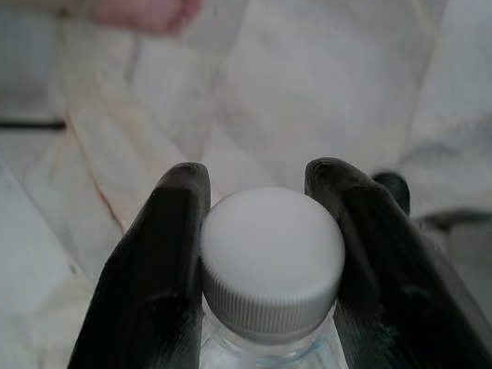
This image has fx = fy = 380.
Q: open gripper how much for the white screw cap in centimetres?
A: 2.6
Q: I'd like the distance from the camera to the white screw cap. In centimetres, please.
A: 6.6
